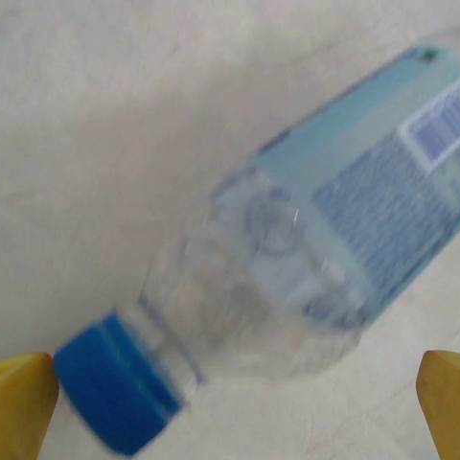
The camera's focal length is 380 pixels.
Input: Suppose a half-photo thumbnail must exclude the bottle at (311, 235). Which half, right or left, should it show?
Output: left
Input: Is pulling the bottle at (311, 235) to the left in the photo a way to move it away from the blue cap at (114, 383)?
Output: no
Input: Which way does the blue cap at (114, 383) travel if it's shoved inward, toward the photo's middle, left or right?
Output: right
